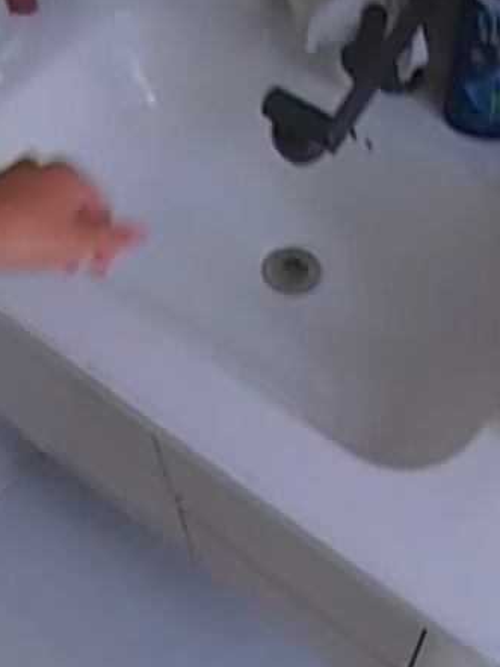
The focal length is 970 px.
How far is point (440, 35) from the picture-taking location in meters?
0.87

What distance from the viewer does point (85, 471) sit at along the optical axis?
126.3 cm

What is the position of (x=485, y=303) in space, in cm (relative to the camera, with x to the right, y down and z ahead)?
(23.0, -2.9, 93.8)

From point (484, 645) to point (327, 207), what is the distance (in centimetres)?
49.6

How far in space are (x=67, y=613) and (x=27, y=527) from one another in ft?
0.54

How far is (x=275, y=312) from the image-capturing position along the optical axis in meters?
1.03

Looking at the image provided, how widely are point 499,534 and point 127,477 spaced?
0.64m

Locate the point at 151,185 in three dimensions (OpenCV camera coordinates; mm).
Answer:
(-100, -151, 1045)

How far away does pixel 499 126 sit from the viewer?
0.92 m

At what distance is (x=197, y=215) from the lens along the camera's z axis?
104.7cm

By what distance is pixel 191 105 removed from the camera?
3.360 feet

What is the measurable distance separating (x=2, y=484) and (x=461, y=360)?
922 mm

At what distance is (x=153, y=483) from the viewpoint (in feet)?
4.10

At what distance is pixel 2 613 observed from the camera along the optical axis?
162.5 cm

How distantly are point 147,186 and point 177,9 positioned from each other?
183 mm

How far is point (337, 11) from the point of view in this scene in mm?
863

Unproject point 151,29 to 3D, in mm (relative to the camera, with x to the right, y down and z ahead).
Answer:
(-97, -307, 1043)

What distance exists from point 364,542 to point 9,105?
58.3 cm
